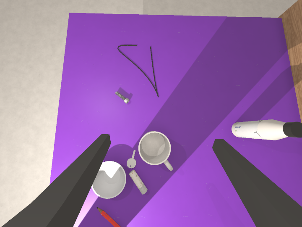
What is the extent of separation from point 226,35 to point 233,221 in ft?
1.911

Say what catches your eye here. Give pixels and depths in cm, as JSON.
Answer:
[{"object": "bolt", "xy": [122, 97], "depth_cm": 35.0}, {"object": "bowl", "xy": [109, 180], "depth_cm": 32.4}, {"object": "key", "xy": [131, 161], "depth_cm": 33.2}, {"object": "pencil", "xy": [108, 217], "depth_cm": 30.6}, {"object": "mug", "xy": [155, 148], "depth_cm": 33.9}, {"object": "battery", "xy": [138, 182], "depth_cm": 31.2}]

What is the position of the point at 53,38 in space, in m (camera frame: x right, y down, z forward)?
(-1.039, -0.797, 1.227)

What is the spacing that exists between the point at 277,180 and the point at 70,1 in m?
2.165

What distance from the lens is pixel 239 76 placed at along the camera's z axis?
0.383 m

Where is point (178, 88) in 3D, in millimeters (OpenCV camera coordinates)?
(90, -81, 372)

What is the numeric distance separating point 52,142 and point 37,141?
0.461ft

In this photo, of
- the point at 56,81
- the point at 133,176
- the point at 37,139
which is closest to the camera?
the point at 133,176

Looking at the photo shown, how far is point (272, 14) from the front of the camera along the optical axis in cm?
134.4

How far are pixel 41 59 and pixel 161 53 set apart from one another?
4.814 ft

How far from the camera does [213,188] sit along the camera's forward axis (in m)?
0.332

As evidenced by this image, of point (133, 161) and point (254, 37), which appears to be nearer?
point (133, 161)

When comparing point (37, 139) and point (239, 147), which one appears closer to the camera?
point (239, 147)

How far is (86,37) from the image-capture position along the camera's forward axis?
38.9 cm

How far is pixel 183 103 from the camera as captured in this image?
1.198 feet

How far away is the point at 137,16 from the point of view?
1.331ft

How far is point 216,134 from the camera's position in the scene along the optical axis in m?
0.354

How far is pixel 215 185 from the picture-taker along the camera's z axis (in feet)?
1.091
